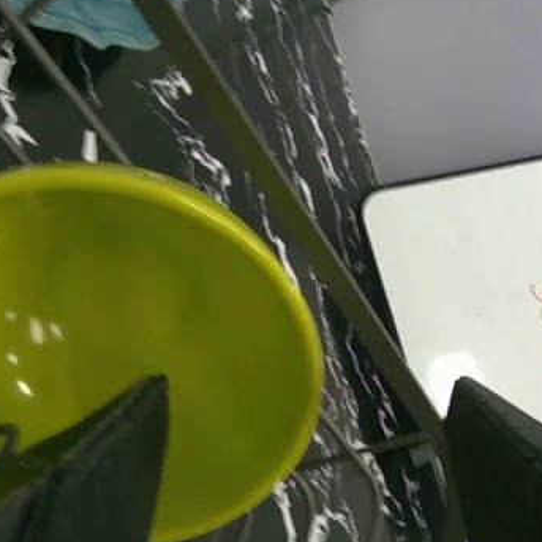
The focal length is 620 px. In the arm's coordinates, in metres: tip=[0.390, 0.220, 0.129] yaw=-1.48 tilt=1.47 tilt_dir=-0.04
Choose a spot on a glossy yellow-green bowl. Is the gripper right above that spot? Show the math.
Glossy yellow-green bowl: pixel (52, 285)
Going straight down, the gripper lands at: (21, 477)
Error right in the picture ≈ -0.040 m (measured in the arm's xy plane; from this camera angle, the point appears right of the landing spot)
Error up in the picture ≈ 0.031 m
Picture right, in the arm's axes = (cos(yaw), sin(yaw)) = (cos(-1.48), sin(-1.48)) = (0.091, -0.996)
Picture up, in the arm's axes = (-sin(yaw), cos(yaw)) = (0.996, 0.091)
Move = error right · picture right + error up · picture up = -0.040 · (0.091, -0.996) + 0.031 · (0.996, 0.091) = (0.027, 0.043) m
Target = tip + move = (0.390, 0.220) + (0.027, 0.043) = (0.417, 0.263) m
Length of the move = √(0.027² + 0.043²) = 0.051 m
Lined up (within 0.02 m)? 0.051 ≥ 0.02, so no
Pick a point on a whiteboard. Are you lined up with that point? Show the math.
Whiteboard: pixel (526, 280)
Going straight down, the gripper lands at: (21, 477)
Error right in the picture ≈ 0.336 m
Error up in the picture ≈ 0.222 m
Picture right, in the arm's axes = (cos(yaw), sin(yaw)) = (cos(-1.48), sin(-1.48)) = (0.091, -0.996)
Picture up, in the arm's axes = (-sin(yaw), cos(yaw)) = (0.996, 0.091)
Move = error right · picture right + error up · picture up = 0.336 · (0.091, -0.996) + 0.222 · (0.996, 0.091) = (0.252, -0.314) m
Target = tip + move = (0.390, 0.220) + (0.252, -0.314) = (0.642, -0.094) m
Length of the move = √(0.252² + (-0.314)²) = 0.403 m
Lined up (within 0.02 m)? 0.403 ≥ 0.02, so no
